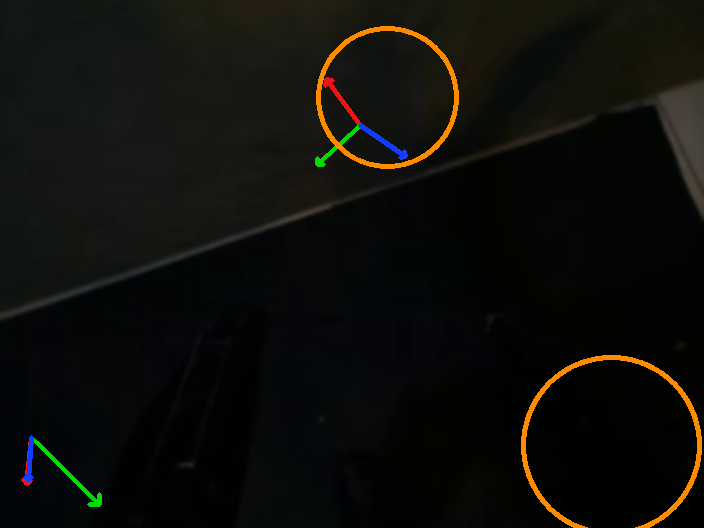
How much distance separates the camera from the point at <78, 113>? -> The depth is 28.9 cm.
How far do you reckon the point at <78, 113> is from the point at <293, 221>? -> It comes to 41.7 cm.
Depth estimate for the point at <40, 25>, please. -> 21.9 cm, roughly.
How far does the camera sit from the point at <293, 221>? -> 69.8 cm or so.
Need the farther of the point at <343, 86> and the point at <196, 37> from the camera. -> The point at <343, 86> is farther.
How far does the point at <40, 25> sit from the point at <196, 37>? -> Close to 7.2 cm.
